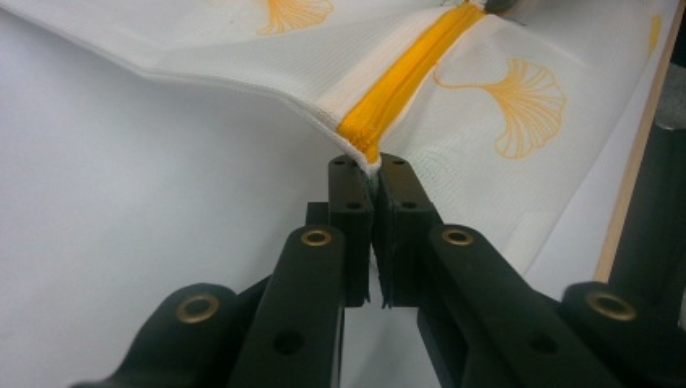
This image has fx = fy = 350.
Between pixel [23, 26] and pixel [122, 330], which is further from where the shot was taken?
pixel [23, 26]
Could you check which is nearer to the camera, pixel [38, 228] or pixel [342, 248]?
pixel [342, 248]
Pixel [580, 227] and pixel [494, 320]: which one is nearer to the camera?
pixel [494, 320]
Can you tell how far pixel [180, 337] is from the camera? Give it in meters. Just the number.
0.053
